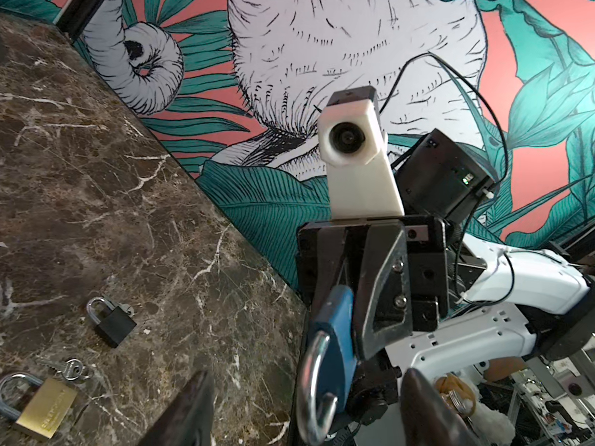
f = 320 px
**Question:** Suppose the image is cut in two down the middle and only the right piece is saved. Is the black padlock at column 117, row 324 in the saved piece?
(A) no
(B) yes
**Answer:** (A) no

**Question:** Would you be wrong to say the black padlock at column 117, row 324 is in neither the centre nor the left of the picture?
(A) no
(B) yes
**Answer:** (B) yes

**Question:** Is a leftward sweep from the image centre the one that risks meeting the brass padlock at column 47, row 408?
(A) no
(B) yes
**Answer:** (B) yes

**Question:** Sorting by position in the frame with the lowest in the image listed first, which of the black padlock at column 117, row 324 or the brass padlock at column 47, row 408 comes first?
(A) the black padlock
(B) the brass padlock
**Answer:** (B) the brass padlock

